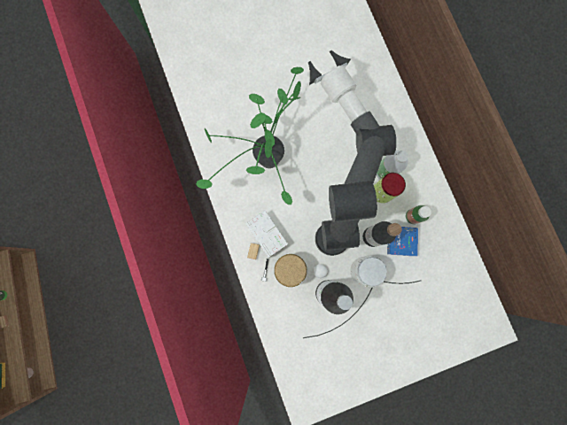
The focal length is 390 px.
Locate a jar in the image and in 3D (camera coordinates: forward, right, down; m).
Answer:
[291, 270], at (0.999, 0.019, 0.148)

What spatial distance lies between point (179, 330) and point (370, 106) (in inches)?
34.08

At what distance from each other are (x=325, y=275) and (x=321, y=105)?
517mm

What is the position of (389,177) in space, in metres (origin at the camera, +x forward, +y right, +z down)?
(1.047, 0.284, -0.094)

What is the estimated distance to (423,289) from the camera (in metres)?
1.127

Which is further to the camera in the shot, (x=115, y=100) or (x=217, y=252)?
(x=217, y=252)

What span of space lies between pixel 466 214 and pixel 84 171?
5.817 ft

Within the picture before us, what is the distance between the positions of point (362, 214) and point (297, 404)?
0.630 m

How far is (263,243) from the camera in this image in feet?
3.515

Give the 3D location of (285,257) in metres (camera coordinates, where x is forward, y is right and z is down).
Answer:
(1.003, 0.006, 0.115)

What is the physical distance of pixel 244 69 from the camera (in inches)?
47.94

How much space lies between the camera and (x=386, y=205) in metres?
1.160

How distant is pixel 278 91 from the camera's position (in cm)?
101.0

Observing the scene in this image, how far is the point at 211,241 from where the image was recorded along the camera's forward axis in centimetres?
192.9

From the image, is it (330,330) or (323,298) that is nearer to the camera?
(323,298)

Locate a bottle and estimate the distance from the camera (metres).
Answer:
[381,234], 0.978 metres

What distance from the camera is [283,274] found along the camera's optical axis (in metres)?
0.997

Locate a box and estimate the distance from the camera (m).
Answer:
[405, 243], 1.115 m

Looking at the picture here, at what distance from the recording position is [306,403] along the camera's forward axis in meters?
1.082

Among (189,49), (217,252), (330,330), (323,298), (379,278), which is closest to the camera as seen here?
(323,298)
